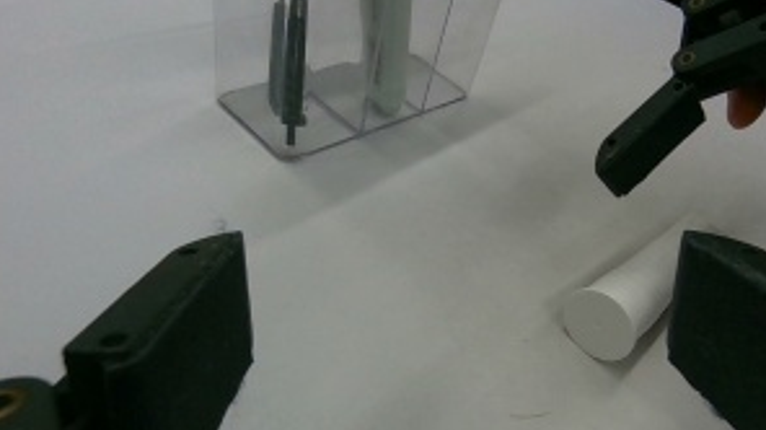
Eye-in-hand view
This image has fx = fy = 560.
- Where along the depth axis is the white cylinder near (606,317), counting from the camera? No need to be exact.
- Roughly 190 mm
